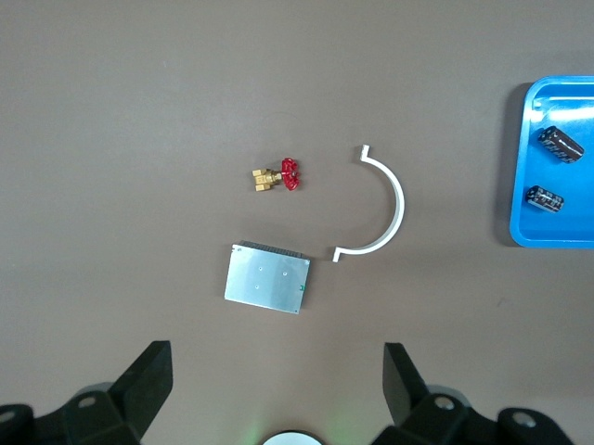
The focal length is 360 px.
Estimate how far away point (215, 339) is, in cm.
66.4
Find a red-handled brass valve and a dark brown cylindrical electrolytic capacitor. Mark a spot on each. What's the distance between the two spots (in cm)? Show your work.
Red-handled brass valve: at (266, 178), depth: about 58.3 cm
Dark brown cylindrical electrolytic capacitor: at (555, 141), depth: about 55.0 cm
Difference in the image plane: about 45.1 cm
Depth difference = 58.3 - 55.0 = 3.3 cm
Distance = sqrt(difference in the image plane^2 + depth difference^2) = sqrt(45.1^2 + 3.3^2) = 45.2 cm
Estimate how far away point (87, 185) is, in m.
0.62
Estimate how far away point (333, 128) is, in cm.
58.6
